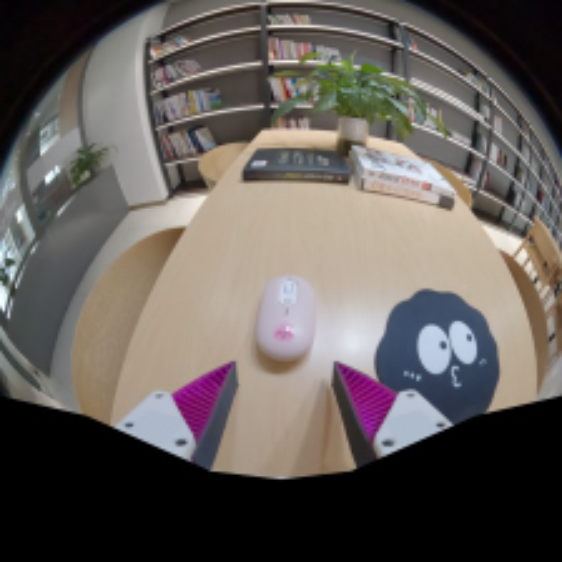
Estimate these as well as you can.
Please work out how wide the white mouse is. Answer in inches. Digits only.
Answer: 2.3
Depth check: which is nearer the camera, the dark book or the light wooden table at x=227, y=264?
Answer: light wooden table
From the camera, how far is the white mouse (inches)? Digits only.
Answer: 8.3
Find the distance between the round black mouse mat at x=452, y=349 and the camera. Answer in inches. Digits only.
Answer: 7.9
